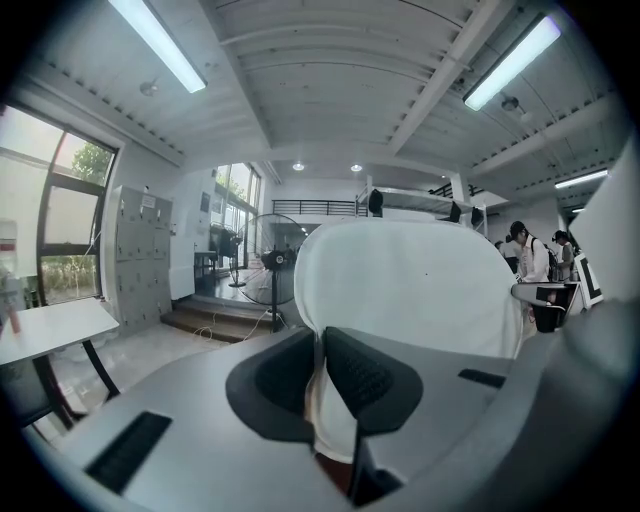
(1) Give the depth of pixel 199,179 relative to the camera. (Unit: meters)
Solution: It's roughly 3.01 m from the lens.
(2) Assess if pixel 284,186 is at a larger distance from the camera than pixel 313,155.
Solution: Yes.
(3) Depth to pixel 225,284, please. (Unit: meters)
Solution: 3.58 m from the camera.
